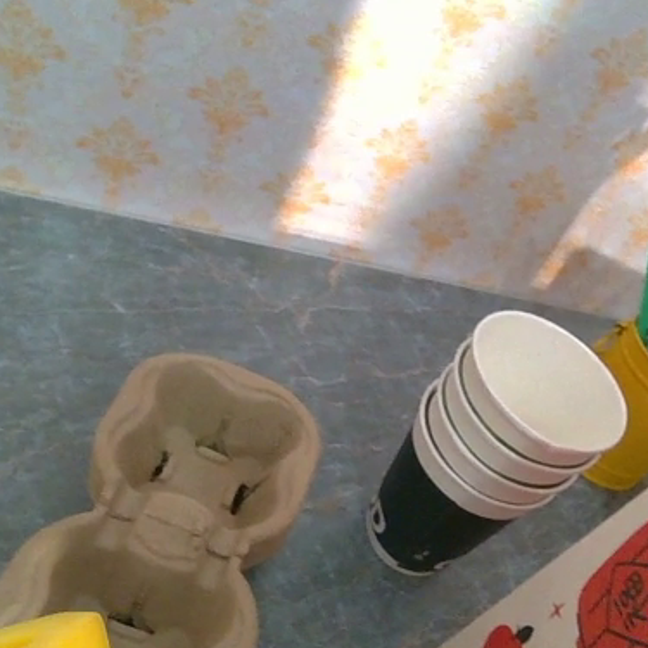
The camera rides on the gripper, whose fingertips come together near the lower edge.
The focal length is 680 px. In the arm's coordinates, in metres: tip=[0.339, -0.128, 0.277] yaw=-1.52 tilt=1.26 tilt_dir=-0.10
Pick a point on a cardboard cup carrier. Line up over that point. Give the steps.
Cardboard cup carrier: at (161, 529)
Going straight down, the gripper lands: below the image
Offset right in the image ~ -0.019 m
Offset up in the image ~ 0.125 m
Image right, in the arm's axes = (cos(yaw), sin(yaw)) = (cos(-1.52), sin(-1.52)) = (0.051, -0.999)
Image up, in the arm's axes = (-sin(yaw), cos(yaw)) = (0.999, 0.051)
Move = offset right * image right + offset up * image up = -0.019 * (0.051, -0.999) + 0.125 * (0.999, 0.051) = (0.124, 0.025) m
New position = tip + move = (0.339, -0.128) + (0.124, 0.025) = (0.463, -0.103) m
Length of the move = sqrt(0.124**2 + 0.025**2) = 0.126 m
Already lined up (within 0.02 m)? 0.126 >= 0.02, so no
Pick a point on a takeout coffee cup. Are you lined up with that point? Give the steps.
Takeout coffee cup: at (496, 429)
Going straight down, the gripper lands: below the image
Offset right in the image ~ 0.109 m
Offset up in the image ~ 0.164 m
Image right, in the arm's axes = (cos(yaw), sin(yaw)) = (cos(-1.52), sin(-1.52)) = (0.051, -0.999)
Image up, in the arm's axes = (-sin(yaw), cos(yaw)) = (0.999, 0.051)
Move = offset right * image right + offset up * image up = 0.109 * (0.051, -0.999) + 0.164 * (0.999, 0.051) = (0.169, -0.101) m
New position = tip + move = (0.339, -0.128) + (0.169, -0.101) = (0.508, -0.229) m
Length of the move = sqrt(0.169**2 + (-0.101)**2) = 0.197 m
Lined up (within 0.02 m)? 0.197 >= 0.02, so no
